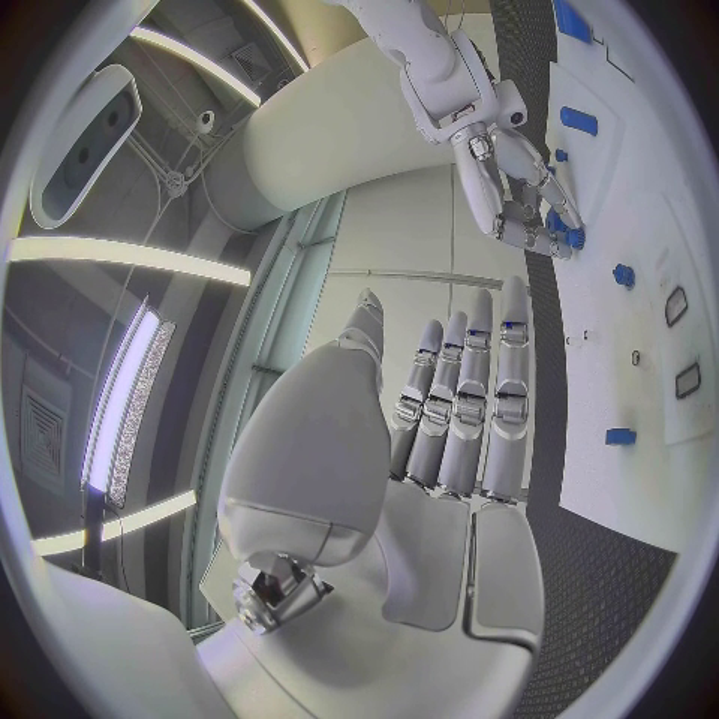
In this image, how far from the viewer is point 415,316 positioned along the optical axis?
115.8 cm

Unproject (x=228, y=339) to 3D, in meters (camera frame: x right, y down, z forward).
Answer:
(-1.291, -0.170, 1.702)

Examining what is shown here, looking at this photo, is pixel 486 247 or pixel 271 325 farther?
pixel 271 325

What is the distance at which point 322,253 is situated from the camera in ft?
6.490

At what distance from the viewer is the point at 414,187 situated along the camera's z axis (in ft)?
4.396

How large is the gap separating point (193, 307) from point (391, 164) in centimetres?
207.1

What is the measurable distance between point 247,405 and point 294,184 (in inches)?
69.19

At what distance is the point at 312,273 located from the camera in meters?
1.977

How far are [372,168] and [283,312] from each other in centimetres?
140.6

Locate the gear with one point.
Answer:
(575, 237)

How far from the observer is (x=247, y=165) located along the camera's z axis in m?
1.163

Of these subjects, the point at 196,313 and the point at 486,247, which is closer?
the point at 486,247

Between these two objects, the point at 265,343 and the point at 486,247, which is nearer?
the point at 486,247

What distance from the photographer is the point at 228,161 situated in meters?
1.123

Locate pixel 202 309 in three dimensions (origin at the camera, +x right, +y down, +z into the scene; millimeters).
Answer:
(-1669, -435, 1717)

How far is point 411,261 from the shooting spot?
123.5 cm

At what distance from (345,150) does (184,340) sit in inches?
77.10

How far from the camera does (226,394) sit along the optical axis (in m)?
1.757
